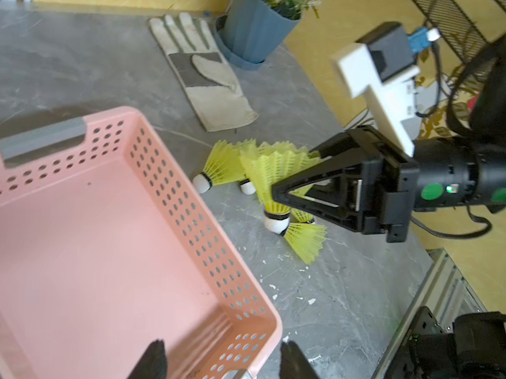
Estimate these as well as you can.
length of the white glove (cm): 25.0
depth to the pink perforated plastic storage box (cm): 32.1
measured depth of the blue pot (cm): 55.0
